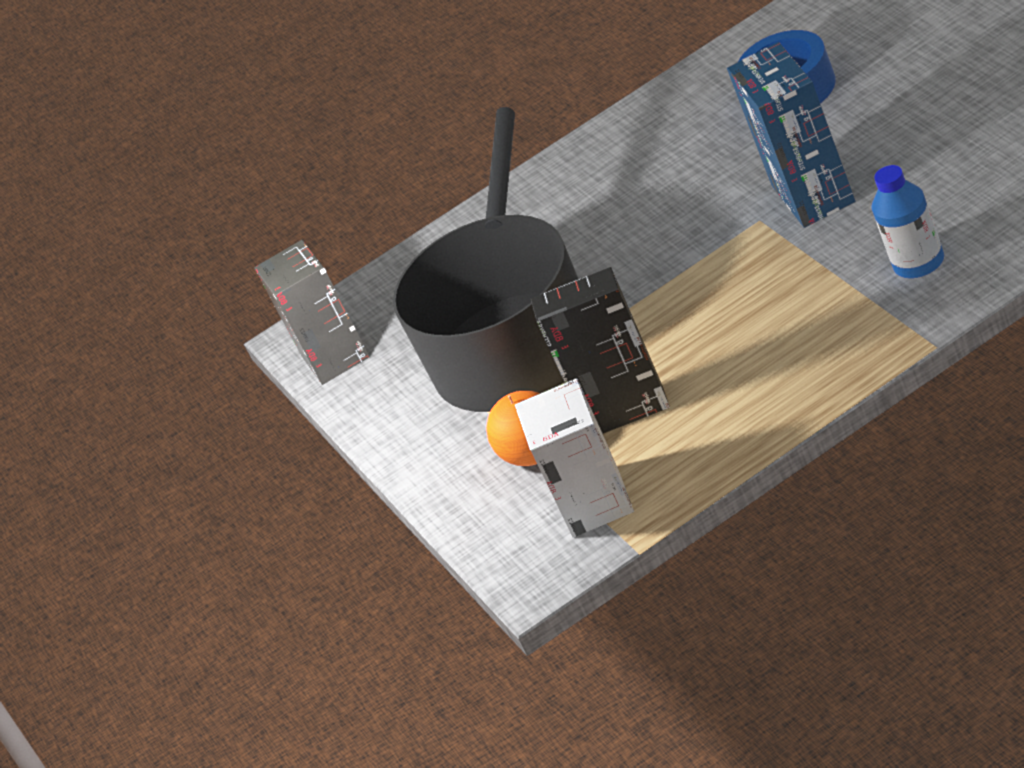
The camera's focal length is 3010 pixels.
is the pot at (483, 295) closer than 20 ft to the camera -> Yes.
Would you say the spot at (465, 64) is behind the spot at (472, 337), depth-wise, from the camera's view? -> Yes.
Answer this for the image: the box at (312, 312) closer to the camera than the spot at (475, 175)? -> Yes.
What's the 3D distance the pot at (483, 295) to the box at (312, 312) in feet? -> 0.6 ft.
